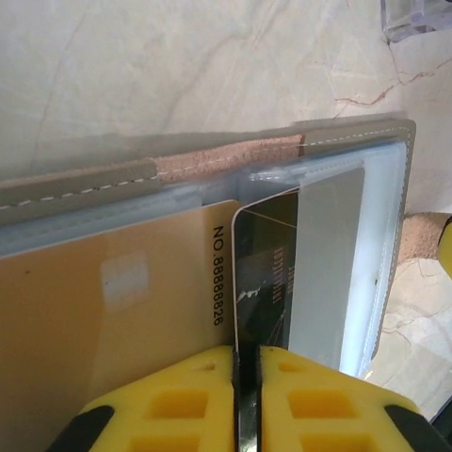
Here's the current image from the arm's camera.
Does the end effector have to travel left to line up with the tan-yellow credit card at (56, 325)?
yes
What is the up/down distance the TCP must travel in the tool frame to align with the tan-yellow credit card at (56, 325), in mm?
up: 31
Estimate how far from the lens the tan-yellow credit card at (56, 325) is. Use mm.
61
